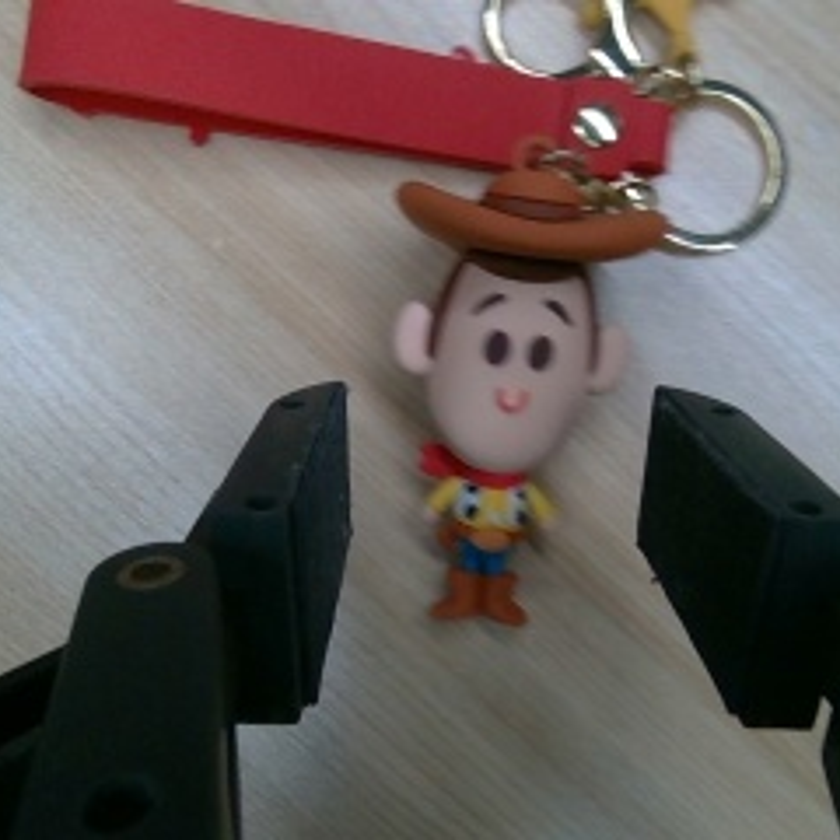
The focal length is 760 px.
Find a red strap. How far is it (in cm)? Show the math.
Location: (204, 68)
Edge pixels: (26, 43), (663, 157)
Size in the image = sqrt((663 - 26)^2 + (157 - 43)^2) = 647 px
Physical size: about 10.6 cm
Depth = focal length * physical size / size in the image = 760 * 10.6 / 647 = 12.5 cm
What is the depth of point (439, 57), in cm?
12.7
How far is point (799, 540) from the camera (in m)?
0.071
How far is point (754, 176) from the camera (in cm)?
13.5
